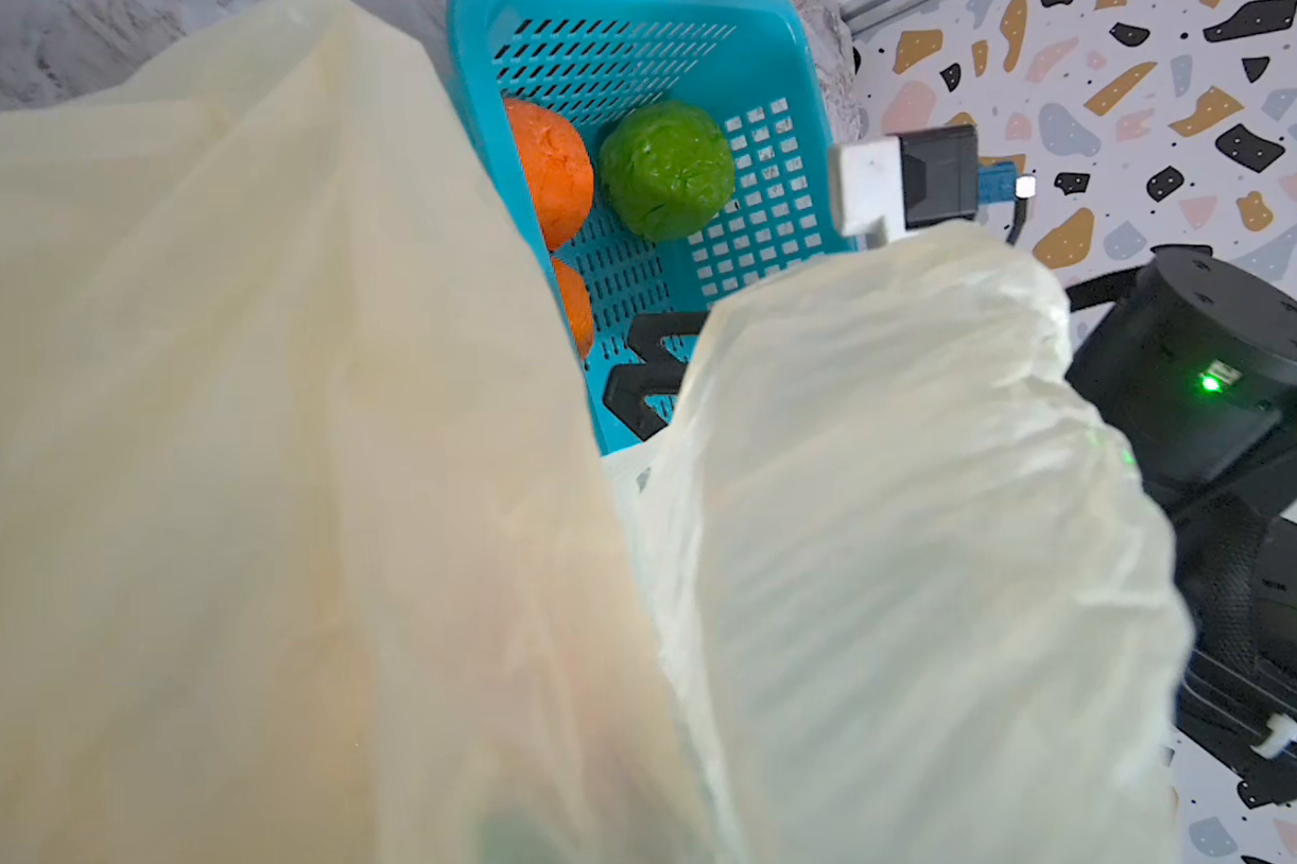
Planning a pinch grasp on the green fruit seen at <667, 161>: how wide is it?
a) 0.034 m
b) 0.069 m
b
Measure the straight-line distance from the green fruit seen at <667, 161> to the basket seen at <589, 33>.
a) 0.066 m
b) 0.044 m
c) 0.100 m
c
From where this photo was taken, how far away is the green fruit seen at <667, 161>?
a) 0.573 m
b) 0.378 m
b
